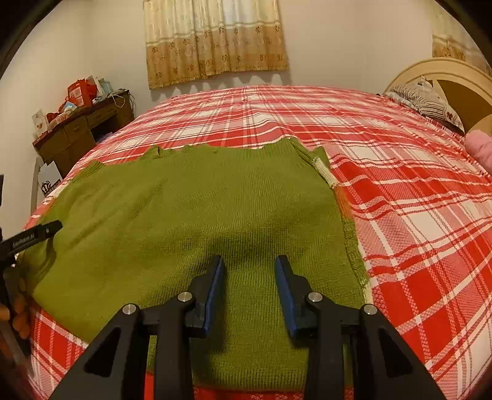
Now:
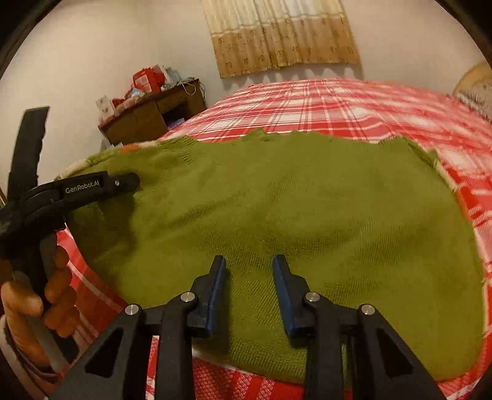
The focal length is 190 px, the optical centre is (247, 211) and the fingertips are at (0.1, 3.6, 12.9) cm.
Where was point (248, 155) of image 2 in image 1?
[140, 174]
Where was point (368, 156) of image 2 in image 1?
[250, 162]
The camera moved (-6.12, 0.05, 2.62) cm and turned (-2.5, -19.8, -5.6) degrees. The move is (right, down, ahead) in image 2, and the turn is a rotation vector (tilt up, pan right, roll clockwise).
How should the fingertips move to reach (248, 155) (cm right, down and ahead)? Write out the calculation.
Match in image 1: (140, 174)
Lens distortion: too large to triangulate
Estimated depth: about 23.1 cm
Right of the camera: about 0.1 cm
Down from the camera: about -7.1 cm
From the fingertips = (right, down, depth) - fingertips = (0.1, -7.1, 23.1) - (0.1, 3.6, 12.9) = (0.0, -10.7, 10.2) cm
Between the fingers? no
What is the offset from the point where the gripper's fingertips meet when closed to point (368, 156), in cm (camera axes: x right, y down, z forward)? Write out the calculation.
Match in image 1: (250, 162)
Lens distortion: too large to triangulate
Estimated depth: about 16.6 cm
Right of the camera: about 12.9 cm
Down from the camera: about -5.9 cm
From the fingertips = (right, down, depth) - fingertips = (12.9, -5.9, 16.6) - (0.1, 3.6, 12.9) = (12.8, -9.5, 3.7) cm
Between the fingers? no
